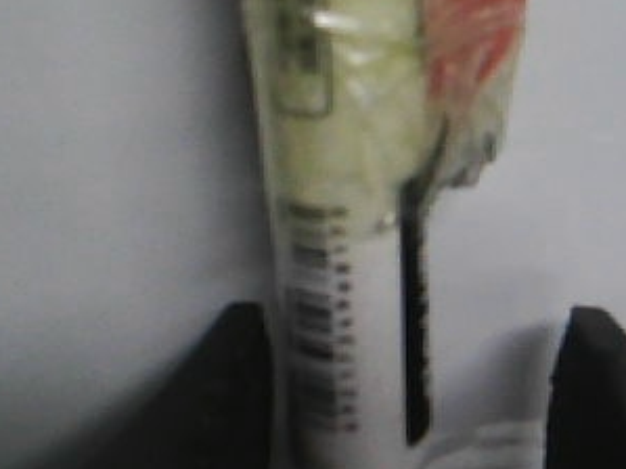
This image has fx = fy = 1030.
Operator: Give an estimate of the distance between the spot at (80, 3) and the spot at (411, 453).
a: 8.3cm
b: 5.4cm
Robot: b: 5.4cm
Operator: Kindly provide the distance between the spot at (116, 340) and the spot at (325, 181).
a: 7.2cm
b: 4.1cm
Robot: b: 4.1cm
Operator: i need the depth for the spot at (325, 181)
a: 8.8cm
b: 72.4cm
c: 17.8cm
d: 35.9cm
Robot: a: 8.8cm
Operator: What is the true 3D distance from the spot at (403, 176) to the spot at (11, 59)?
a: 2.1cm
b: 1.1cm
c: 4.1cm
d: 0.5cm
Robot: c: 4.1cm
